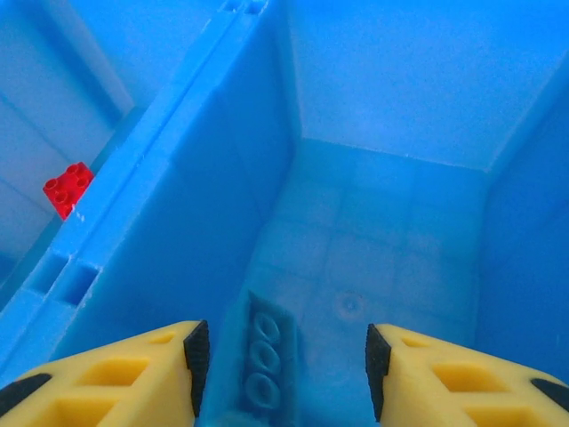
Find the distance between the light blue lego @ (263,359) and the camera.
Around 169 millimetres.
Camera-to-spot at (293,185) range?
Close to 236 millimetres.
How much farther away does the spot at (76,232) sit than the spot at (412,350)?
It's 34 millimetres deeper.
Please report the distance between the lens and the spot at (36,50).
It's roughly 209 millimetres from the lens.
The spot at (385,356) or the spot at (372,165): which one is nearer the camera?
Pretty sure it's the spot at (385,356).
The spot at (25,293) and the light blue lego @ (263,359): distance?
107 millimetres or so.
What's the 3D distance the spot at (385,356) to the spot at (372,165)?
Around 173 millimetres, point to point.
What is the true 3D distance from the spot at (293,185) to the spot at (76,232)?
About 149 millimetres.
